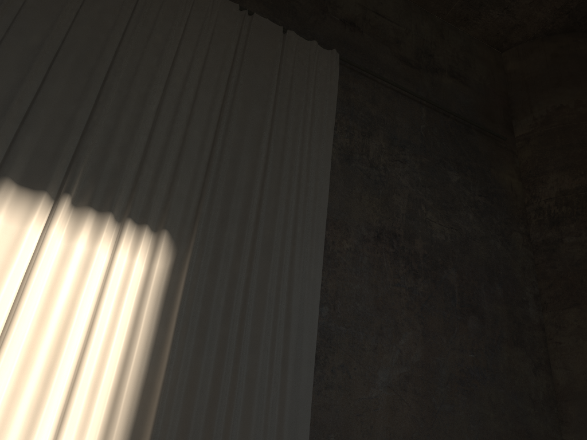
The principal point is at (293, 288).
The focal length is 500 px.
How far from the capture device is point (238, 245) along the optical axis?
580cm

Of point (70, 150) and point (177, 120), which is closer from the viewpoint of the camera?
point (70, 150)

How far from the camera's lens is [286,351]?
18.0 ft

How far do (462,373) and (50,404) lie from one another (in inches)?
194

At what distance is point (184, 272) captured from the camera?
5.33 m

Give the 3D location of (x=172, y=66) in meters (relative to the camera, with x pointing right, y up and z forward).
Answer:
(-1.57, 2.87, 6.53)

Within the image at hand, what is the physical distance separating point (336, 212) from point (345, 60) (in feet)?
9.88

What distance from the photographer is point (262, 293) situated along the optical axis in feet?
18.6

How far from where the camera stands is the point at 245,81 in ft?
22.8

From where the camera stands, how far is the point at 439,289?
715 cm

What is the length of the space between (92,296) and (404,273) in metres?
4.07

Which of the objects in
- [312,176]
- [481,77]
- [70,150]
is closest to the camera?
[70,150]

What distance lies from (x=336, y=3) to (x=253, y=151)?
437cm

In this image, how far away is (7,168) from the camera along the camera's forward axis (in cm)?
495

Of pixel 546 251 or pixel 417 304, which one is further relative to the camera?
pixel 546 251

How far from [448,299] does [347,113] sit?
327 centimetres

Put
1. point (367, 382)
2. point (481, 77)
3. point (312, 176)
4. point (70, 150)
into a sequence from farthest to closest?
1. point (481, 77)
2. point (312, 176)
3. point (367, 382)
4. point (70, 150)

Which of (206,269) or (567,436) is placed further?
(567,436)

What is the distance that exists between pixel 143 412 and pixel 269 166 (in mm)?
3418

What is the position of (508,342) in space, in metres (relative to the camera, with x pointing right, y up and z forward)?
(3.11, -0.79, 7.31)

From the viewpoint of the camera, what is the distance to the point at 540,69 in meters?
10.1

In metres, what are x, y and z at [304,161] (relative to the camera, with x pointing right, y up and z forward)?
(0.15, 1.71, 6.79)

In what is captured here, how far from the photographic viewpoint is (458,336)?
694 cm
